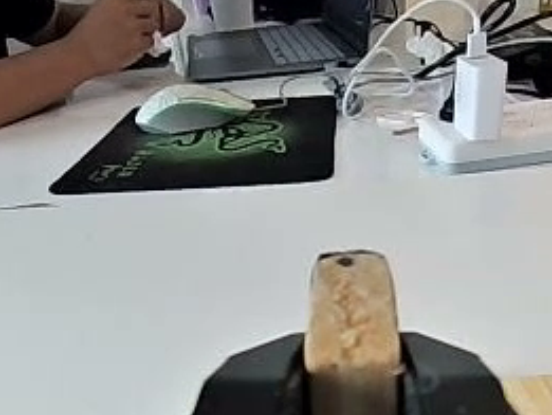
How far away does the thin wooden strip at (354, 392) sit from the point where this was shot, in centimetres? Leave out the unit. 8.2
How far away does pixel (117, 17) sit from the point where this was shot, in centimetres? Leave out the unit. 91.2
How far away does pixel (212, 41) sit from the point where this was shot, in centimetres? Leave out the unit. 114.4
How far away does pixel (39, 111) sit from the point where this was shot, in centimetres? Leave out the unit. 83.4
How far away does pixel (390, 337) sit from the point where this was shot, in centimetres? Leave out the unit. 8.5
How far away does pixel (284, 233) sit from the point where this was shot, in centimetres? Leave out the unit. 44.0
